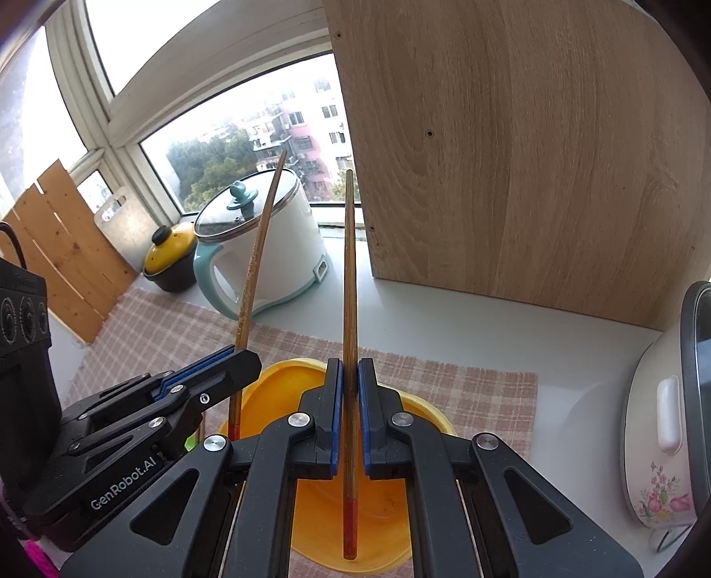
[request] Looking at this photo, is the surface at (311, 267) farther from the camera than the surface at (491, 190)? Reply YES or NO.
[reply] YES
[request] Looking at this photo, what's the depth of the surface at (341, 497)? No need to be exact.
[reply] 22 centimeters
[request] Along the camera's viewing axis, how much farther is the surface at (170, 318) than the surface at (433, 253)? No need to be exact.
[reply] 13 centimeters
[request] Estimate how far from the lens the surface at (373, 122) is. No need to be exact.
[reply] 24 centimeters
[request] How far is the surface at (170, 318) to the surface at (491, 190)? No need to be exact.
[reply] 57 centimeters
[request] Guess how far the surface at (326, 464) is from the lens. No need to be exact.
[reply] 6 centimeters
